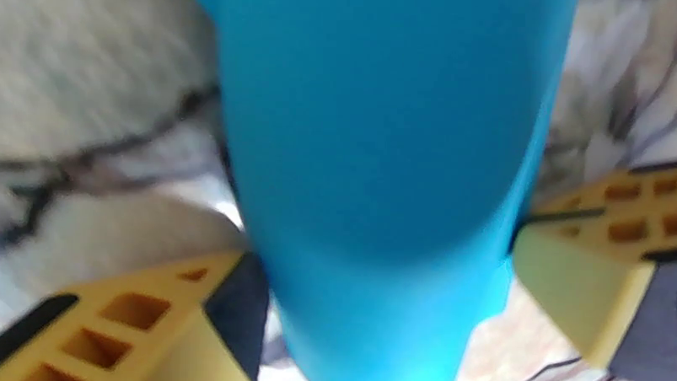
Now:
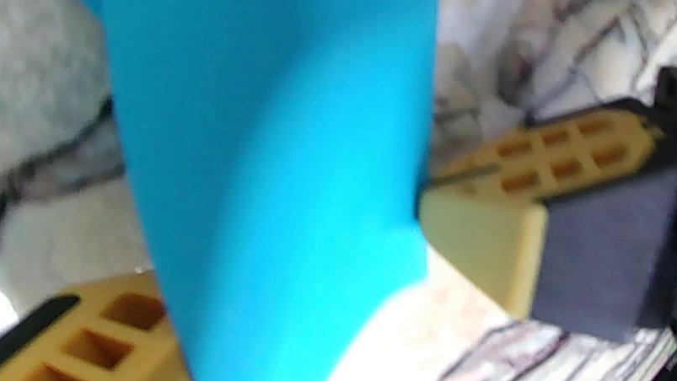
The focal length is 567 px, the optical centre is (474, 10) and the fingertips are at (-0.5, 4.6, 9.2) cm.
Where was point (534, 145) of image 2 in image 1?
[644, 192]
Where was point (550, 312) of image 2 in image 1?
[629, 367]
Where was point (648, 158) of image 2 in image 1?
out of view
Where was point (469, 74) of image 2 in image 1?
[584, 106]
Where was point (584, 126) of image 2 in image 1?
out of view
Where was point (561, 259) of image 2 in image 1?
[655, 319]
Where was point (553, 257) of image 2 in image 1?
[647, 316]
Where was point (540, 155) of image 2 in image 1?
[649, 204]
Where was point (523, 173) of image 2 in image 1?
[631, 222]
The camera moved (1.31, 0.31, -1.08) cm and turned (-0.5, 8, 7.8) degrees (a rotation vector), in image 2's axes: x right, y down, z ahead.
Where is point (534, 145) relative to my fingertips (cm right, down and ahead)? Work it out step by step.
Match in image 1: (644, 192)
Lens distortion: too large to triangulate
Depth ≈ 14.9 cm
Right of the camera = (x - centre x) × depth / focal length = (534 - 474) × 14.9 / 567 = 1.6 cm
Down from the camera = (y - centre y) × depth / focal length = (145 - 10) × 14.9 / 567 = 3.5 cm
Offset = (right, down, depth) - fingertips = (1.6, 3.5, 14.9) - (-0.5, 4.6, 9.2) = (2.1, -1.1, 5.7) cm
Between the fingers? no
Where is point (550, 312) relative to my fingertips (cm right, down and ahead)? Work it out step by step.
Match in image 1: (629, 367)
Lens distortion: too large to triangulate
Depth ≈ 12.7 cm
Right of the camera ≈ 2.0 cm
Down from the camera ≈ 7.7 cm
Offset = (right, down, depth) - fingertips = (2.0, 7.7, 12.7) - (-0.5, 4.6, 9.2) = (2.5, 3.1, 3.5) cm
Between the fingers? no
